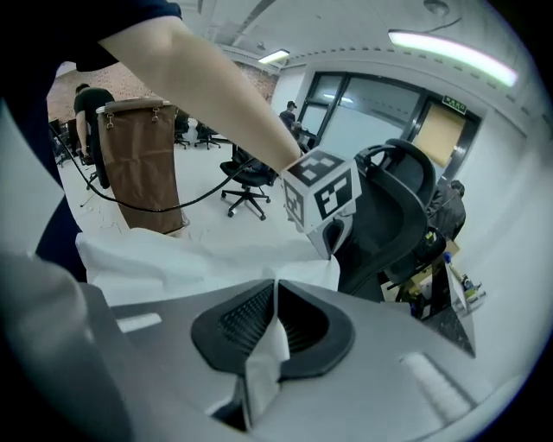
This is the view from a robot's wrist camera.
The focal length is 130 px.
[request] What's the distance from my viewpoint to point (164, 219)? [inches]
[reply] approx. 29.9 inches
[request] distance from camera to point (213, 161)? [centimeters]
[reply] approx. 234.7 centimeters
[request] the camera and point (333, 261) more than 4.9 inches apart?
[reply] yes
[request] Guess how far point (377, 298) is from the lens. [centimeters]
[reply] approx. 56.1 centimeters
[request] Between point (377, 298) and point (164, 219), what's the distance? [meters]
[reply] approx. 1.463 meters
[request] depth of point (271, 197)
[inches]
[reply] approx. 79.0 inches
